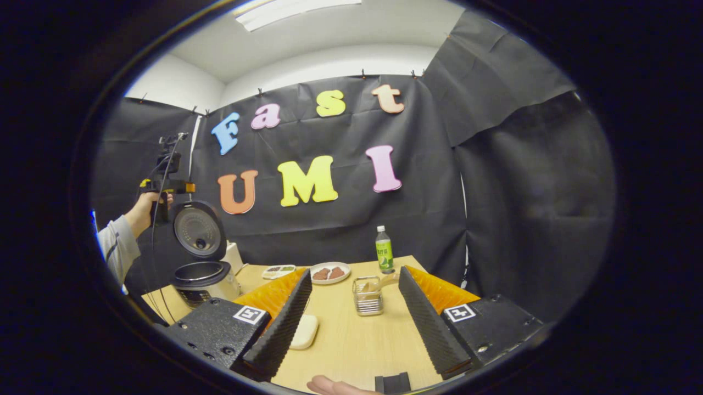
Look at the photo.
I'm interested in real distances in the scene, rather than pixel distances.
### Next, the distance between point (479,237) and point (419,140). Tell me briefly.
Estimated: 28.6 inches.

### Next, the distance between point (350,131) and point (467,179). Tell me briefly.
Estimated: 30.0 inches.

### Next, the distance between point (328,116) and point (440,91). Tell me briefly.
Estimated: 30.1 inches.

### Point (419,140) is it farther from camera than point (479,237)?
yes

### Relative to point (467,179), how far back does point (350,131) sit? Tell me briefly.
Close to 7.2 inches.

